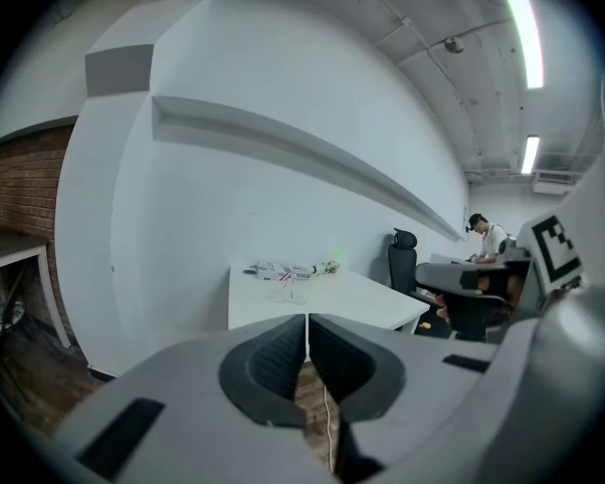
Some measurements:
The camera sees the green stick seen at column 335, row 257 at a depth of 1033 millimetres.
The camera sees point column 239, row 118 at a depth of 568 millimetres.
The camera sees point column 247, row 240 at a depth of 761 millimetres.
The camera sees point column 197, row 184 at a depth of 611 millimetres.
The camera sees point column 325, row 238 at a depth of 973 millimetres.
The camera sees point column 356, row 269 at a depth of 1153 millimetres.
